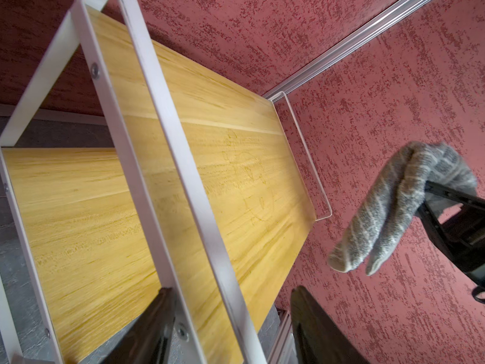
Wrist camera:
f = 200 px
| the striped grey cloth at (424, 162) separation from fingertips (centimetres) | 24.0 |
